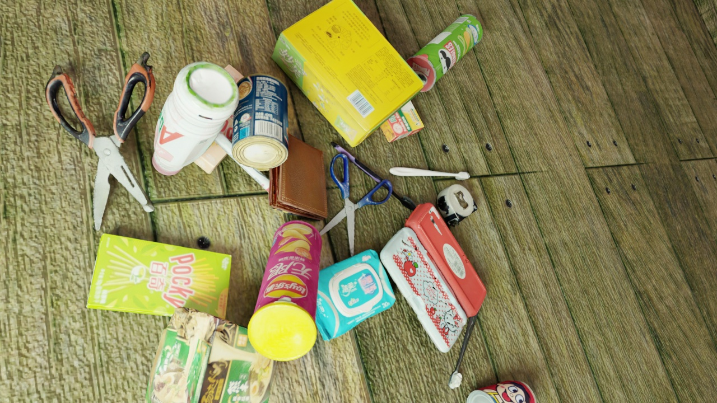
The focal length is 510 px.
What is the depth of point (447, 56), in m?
1.01
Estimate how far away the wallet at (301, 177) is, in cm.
76.1
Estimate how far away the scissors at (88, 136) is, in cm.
61.6
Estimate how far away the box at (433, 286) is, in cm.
81.9
